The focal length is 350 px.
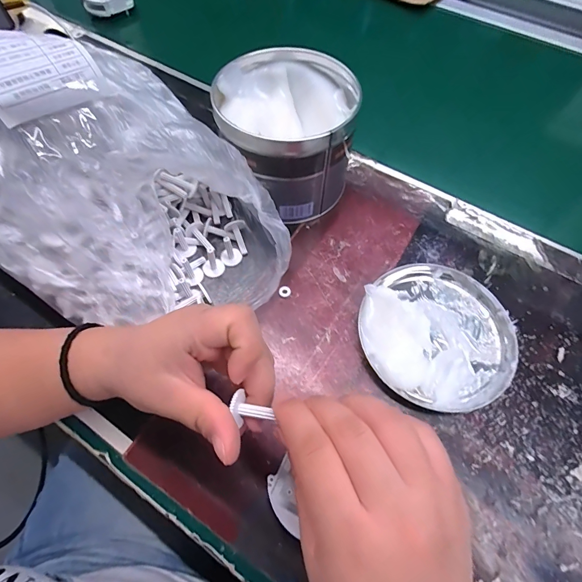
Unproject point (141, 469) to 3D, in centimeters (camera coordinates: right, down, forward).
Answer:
(-10.9, 13.0, 25.3)

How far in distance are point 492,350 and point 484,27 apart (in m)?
0.595

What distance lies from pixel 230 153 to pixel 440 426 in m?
0.267

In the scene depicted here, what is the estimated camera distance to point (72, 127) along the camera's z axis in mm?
250

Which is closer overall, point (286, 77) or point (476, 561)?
point (476, 561)

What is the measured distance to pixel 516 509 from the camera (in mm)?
243

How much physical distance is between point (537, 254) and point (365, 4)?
0.583m

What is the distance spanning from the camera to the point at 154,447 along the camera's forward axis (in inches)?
10.15

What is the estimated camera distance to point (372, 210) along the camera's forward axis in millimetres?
366

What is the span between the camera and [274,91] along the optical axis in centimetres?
34.1

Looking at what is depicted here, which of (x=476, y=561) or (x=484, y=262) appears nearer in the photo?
(x=476, y=561)

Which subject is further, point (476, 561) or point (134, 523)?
point (134, 523)

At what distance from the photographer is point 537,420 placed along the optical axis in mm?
272

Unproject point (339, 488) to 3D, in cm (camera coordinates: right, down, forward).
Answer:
(1.9, 7.7, 13.5)

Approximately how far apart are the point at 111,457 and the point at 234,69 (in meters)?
0.346

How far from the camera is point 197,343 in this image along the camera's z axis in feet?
0.577

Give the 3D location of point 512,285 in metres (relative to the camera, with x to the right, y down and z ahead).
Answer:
(0.209, -0.005, 0.329)

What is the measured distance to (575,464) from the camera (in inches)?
10.10

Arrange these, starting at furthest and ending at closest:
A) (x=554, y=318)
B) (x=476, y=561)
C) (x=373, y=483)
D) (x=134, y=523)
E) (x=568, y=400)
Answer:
(x=134, y=523) → (x=554, y=318) → (x=568, y=400) → (x=476, y=561) → (x=373, y=483)

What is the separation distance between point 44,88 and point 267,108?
18.3cm

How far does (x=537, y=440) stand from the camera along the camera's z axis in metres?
0.265

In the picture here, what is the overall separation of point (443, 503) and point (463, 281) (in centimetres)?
22.9

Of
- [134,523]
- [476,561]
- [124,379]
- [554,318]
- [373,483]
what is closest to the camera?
[373,483]
